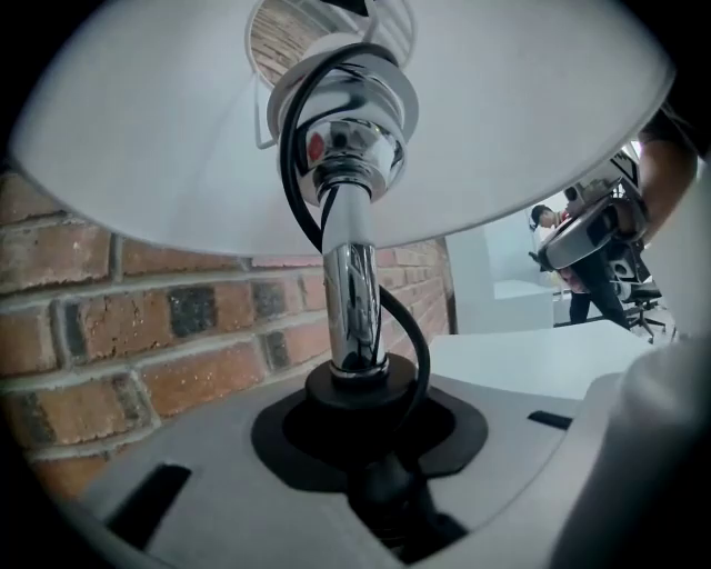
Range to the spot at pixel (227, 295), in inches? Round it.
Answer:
5 inches
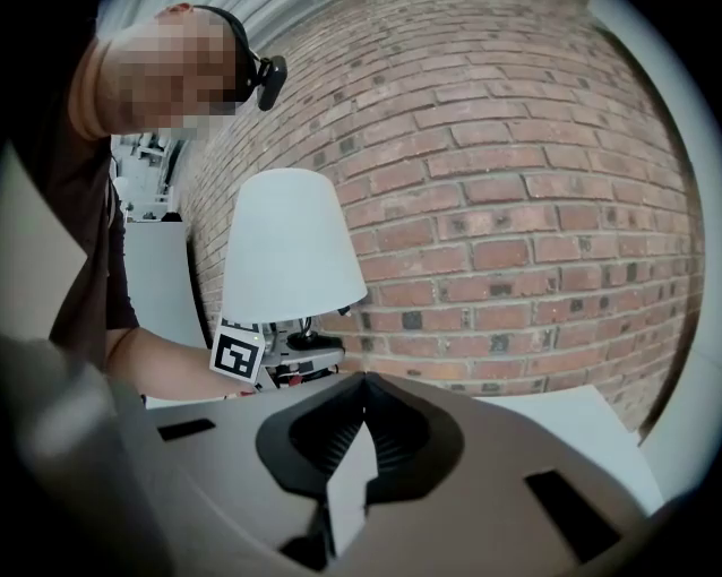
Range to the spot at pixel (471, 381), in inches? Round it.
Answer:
12 inches
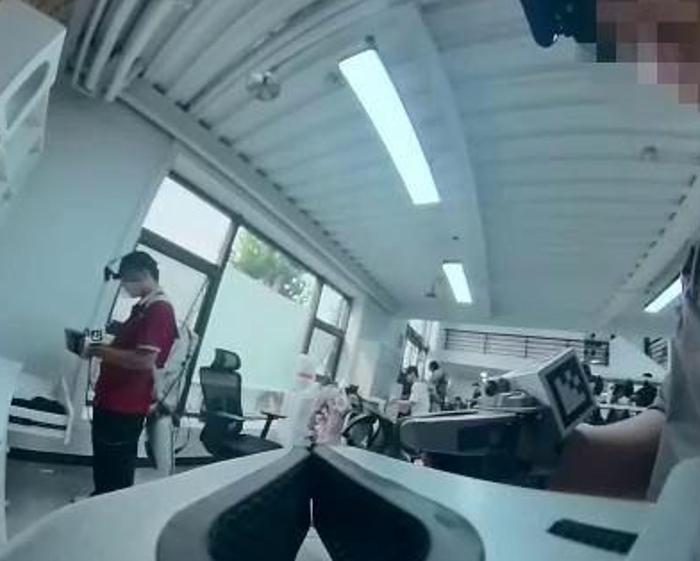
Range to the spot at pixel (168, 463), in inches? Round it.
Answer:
41 inches
